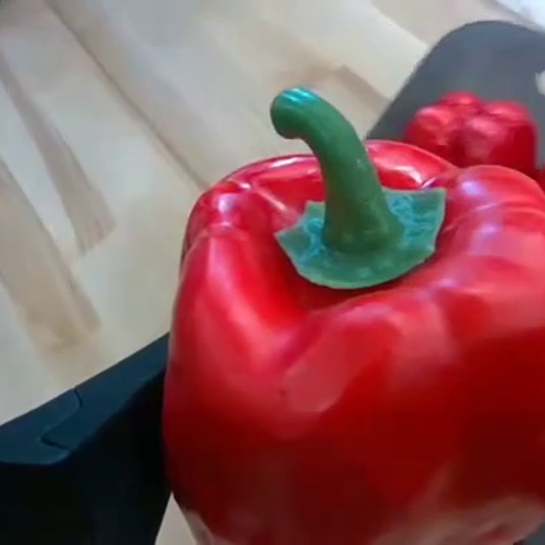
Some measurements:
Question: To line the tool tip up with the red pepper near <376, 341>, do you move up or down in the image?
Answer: up

